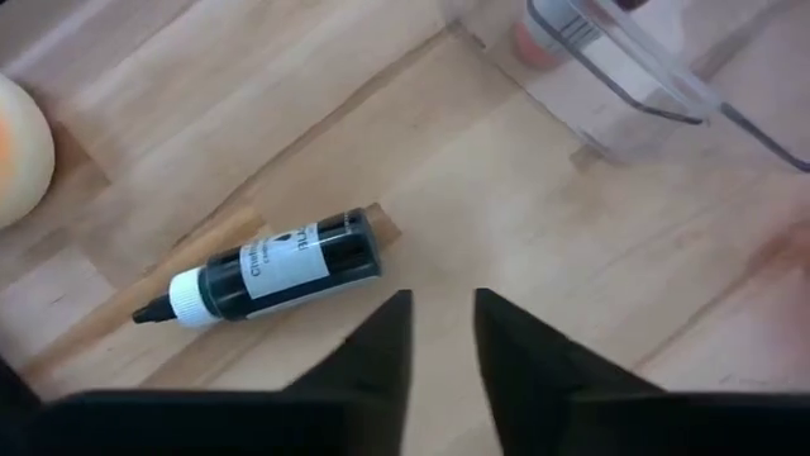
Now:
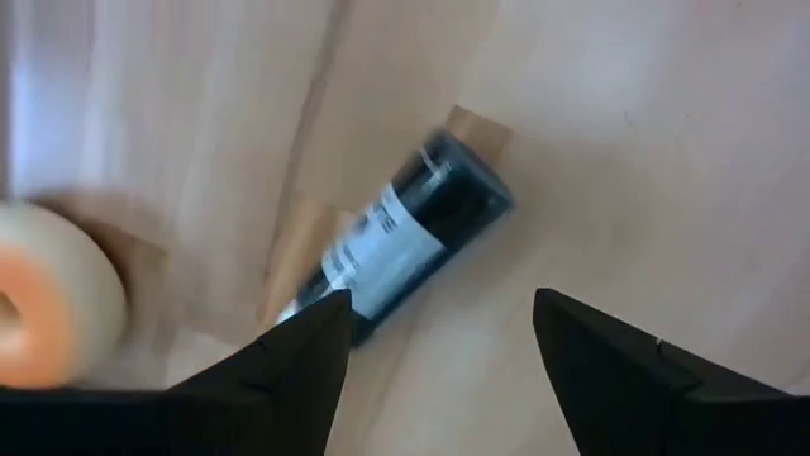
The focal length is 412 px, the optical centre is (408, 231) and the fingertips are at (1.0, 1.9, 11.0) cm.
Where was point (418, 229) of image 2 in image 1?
[320, 257]
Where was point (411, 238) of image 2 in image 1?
[312, 261]
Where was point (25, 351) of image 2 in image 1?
out of view
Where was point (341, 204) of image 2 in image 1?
[268, 219]
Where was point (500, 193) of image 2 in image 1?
[377, 263]
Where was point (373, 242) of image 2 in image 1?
[286, 252]
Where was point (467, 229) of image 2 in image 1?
[348, 274]
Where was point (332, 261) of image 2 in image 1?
[249, 251]
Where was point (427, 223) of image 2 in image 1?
[327, 256]
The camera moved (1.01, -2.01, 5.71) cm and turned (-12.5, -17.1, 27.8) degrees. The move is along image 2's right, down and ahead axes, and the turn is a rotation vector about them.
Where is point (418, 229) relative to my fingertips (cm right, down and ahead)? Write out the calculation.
Same point in image 1: (320, 257)
Lens distortion: small
Without the rotation = (320, 257) rotated by (12.5, 17.1, -27.8) degrees = (440, 178)
Disparity in y = 178 − 229 = -51 px
Pixels from centre = 178 − 231 = -53 px
Depth = (focal length × move down − pixels from centre × move ahead) ÷ disparity = (412 × (-2.01) − (-53) × 5.71) ÷ (-51) = (-828.12 − (-302.63)) ÷ (-51) = -525.49 ÷ (-51) = 10.3 cm
Right of the camera = (x − centre x) × depth ÷ focal length = (418 − 408) × 10.3 ÷ 412 = 0.2 cm
Down from the camera = (y − centre y) × depth ÷ focal length = (229 − 231) × 10.3 ÷ 412 = -0.1 cm
Offset = (right, down, depth) − fingertips = (0.2, -0.1, 10.3) − (1.0, 1.9, 11.0) = (-0.8, -2.0, -0.7) cm
Between the fingers? no
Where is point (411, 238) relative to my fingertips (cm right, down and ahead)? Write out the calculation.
Same point in image 1: (312, 261)
Lens distortion: small
Without the rotation = (312, 261) rotated by (12.5, 17.1, -27.8) degrees = (435, 185)
Disparity in y = 185 − 238 = -53 px
Pixels from centre = 185 − 231 = -46 px
Depth = (focal length × move down − pixels from centre × move ahead) ÷ disparity = (412 × (-2.01) − (-46) × 5.71) ÷ (-53) = (-828.12 − (-262.66)) ÷ (-53) = -565.46 ÷ (-53) = 10.7 cm
Right of the camera = (x − centre x) × depth ÷ focal length = (411 − 408) × 10.7 ÷ 412 = 0.1 cm
Down from the camera = (y − centre y) × depth ÷ focal length = (238 − 231) × 10.7 ÷ 412 = 0.2 cm
Offset = (right, down, depth) − fingertips = (0.1, 0.2, 10.7) − (1.0, 1.9, 11.0) = (-0.9, -1.7, -0.3) cm
Between the fingers? maybe
